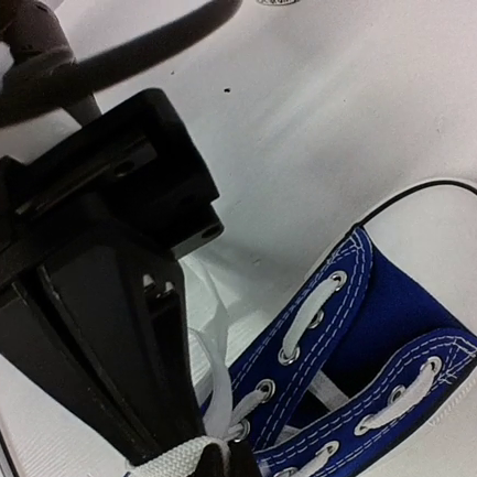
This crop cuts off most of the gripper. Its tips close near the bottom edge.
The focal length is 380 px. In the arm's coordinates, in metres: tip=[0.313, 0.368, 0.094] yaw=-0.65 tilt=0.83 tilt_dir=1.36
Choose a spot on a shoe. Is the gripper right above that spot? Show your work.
Shoe: at (394, 324)
Spot straight below the gripper: (237, 455)
Offset right in the image ~ 0.042 m
Offset up in the image ~ 0.037 m
Image right, in the arm's axes = (cos(yaw), sin(yaw)) = (cos(-0.65), sin(-0.65)) = (0.796, -0.605)
Image up, in the arm's axes = (-sin(yaw), cos(yaw)) = (0.605, 0.796)
Move = offset right * image right + offset up * image up = 0.042 * (0.796, -0.605) + 0.037 * (0.605, 0.796) = (0.056, 0.004) m
Goal = tip + move = (0.313, 0.368) + (0.056, 0.004) = (0.369, 0.372) m
Distance to move = sqrt(0.056**2 + 0.004**2) = 0.056 m
Lined up (within 0.02 m)? 0.056 >= 0.02, so no
